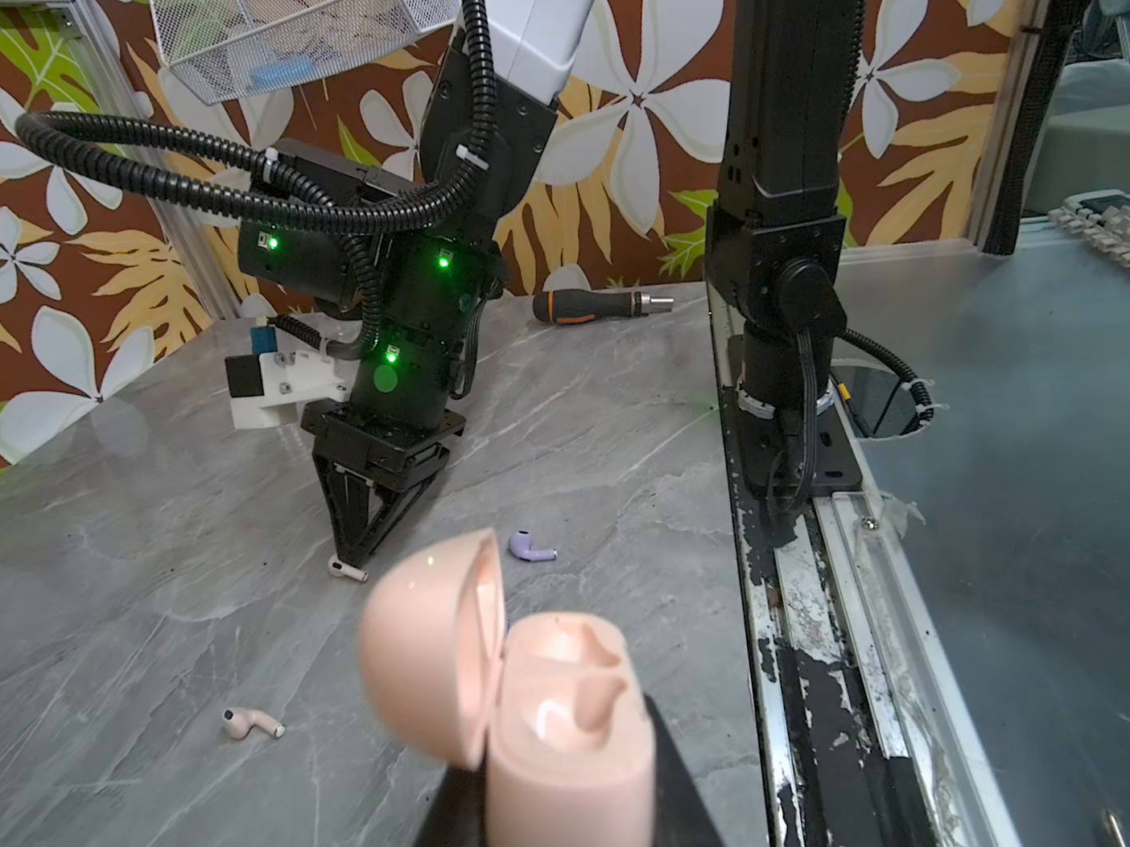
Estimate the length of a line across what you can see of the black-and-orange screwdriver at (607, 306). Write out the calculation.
True size ≈ 15.4 cm
Edges: (533, 306), (672, 306)
Size in the image = 672 - 533 = 139 px
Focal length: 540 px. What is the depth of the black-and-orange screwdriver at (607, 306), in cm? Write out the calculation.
Distance from the camera = focal length * true size / size in the image = 540 * 15.4 / 139 = 59.8 cm
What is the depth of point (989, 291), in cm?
52.1
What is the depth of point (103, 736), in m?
0.301
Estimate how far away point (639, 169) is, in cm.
63.7
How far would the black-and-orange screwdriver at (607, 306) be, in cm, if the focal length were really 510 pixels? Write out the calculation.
Distance from the camera = focal length * true size / size in the image = 510 * 15.4 / 139 = 56.5 cm
